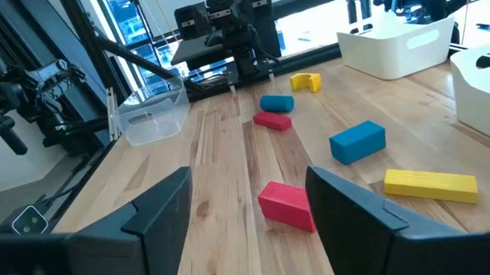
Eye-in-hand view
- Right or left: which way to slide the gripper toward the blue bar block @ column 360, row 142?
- Right
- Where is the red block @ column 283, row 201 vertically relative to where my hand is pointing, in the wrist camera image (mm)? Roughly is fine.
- Down 111 mm
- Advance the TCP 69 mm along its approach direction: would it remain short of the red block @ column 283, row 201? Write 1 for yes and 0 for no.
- 1
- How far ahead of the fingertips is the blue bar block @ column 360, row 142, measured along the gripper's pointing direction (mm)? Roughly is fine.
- About 210 mm
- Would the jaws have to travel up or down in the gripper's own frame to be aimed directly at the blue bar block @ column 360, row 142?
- Down
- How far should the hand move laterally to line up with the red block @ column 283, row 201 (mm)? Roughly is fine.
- Right 48 mm
